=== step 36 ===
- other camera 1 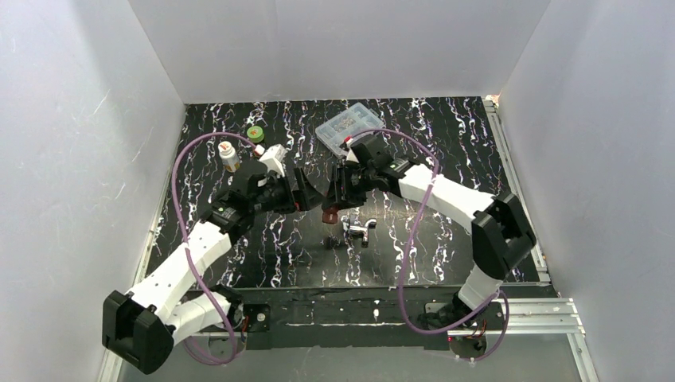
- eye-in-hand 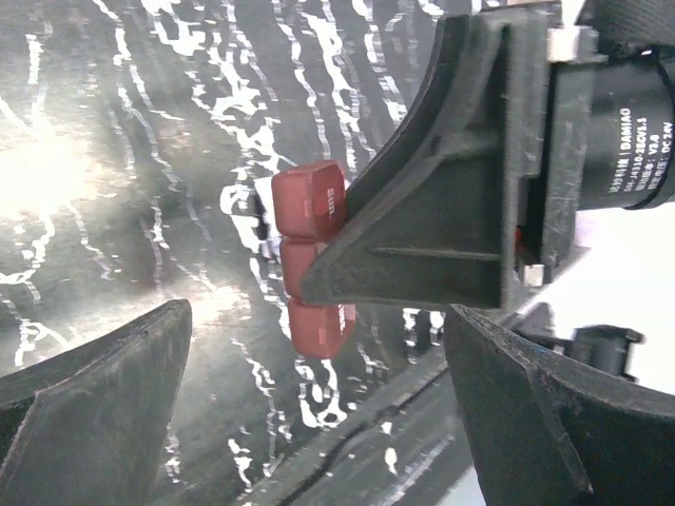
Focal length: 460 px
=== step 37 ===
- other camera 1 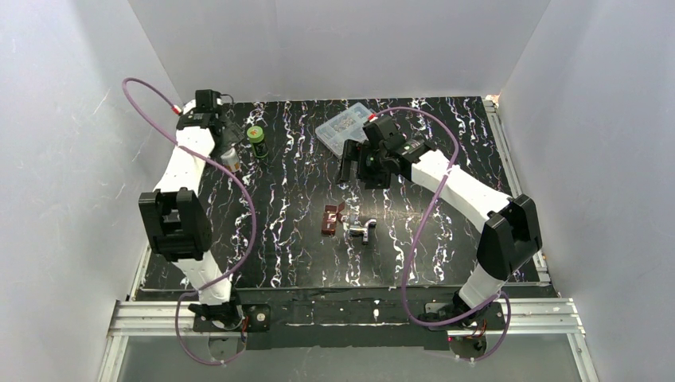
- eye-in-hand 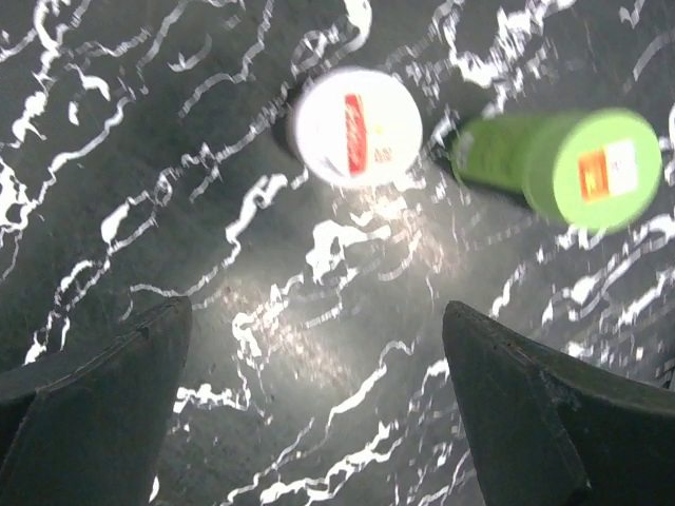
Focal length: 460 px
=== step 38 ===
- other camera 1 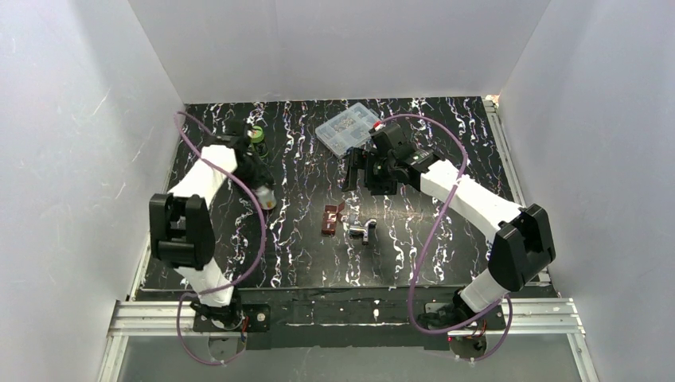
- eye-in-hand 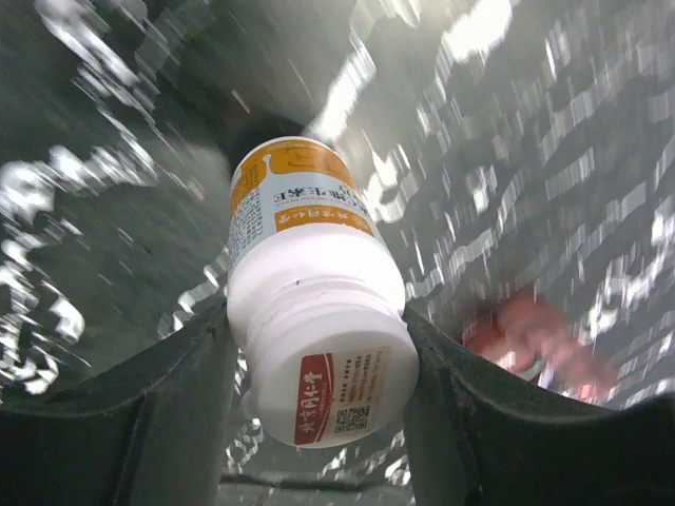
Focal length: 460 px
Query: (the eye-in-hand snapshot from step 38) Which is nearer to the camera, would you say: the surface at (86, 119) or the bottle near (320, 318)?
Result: bottle near (320, 318)
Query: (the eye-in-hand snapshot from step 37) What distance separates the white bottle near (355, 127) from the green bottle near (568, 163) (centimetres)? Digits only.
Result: 9.0
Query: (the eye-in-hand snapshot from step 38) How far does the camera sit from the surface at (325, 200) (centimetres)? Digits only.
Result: 13.1
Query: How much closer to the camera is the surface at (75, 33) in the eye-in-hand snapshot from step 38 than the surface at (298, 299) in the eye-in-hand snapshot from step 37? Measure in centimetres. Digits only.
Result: 14.7
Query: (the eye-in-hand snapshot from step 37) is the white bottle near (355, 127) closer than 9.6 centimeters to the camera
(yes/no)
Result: No.
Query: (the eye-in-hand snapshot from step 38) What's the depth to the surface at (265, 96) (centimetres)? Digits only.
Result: 17.9
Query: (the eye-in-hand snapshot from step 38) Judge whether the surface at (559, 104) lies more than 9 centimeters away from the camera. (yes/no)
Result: Yes.
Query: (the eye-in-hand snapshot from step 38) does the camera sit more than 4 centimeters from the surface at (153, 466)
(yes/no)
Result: Yes.
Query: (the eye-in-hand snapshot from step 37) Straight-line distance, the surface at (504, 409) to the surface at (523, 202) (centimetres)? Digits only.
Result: 14.6
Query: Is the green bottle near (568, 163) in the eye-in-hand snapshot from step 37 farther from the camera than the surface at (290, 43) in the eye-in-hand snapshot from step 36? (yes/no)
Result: No.
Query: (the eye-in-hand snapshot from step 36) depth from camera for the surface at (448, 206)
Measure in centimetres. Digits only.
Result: 16.2
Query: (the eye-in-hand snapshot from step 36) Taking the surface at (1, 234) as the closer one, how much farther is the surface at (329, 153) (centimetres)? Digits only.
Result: 14.9
